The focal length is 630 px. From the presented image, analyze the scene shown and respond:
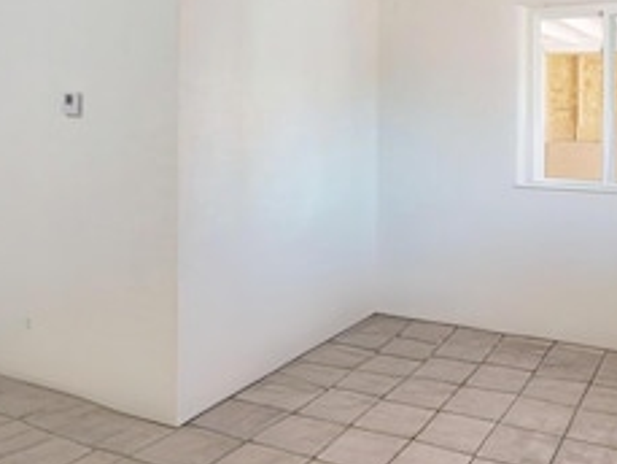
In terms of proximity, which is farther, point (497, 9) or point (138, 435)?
point (497, 9)

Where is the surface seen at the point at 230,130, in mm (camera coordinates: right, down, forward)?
(-354, -531, 3311)

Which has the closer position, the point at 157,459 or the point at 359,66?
the point at 157,459

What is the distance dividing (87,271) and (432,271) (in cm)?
214

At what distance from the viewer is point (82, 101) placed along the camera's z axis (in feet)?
11.0

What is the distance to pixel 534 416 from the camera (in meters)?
2.95

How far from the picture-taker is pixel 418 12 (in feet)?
13.6

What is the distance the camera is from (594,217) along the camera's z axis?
3599 millimetres

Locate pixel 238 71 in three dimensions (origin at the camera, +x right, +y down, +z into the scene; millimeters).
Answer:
(-321, -841, 3313)

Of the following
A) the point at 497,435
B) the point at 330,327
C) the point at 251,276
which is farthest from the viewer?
the point at 330,327

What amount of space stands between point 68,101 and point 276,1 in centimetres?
117

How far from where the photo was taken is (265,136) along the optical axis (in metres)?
3.54

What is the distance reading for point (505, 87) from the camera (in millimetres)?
3845

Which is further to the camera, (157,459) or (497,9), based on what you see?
(497,9)

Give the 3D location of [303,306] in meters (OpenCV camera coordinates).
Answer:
(0.02, 0.43, 3.96)

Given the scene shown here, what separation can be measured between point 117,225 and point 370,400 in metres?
1.52

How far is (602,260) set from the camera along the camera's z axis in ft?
11.8

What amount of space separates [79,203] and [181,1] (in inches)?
46.1

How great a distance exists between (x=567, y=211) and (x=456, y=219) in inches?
30.3

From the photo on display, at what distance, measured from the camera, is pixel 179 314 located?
124 inches

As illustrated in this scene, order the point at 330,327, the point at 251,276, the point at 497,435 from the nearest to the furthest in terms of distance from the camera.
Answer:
the point at 497,435, the point at 251,276, the point at 330,327

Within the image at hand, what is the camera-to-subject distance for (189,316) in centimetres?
320

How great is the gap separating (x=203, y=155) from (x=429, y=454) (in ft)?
5.63
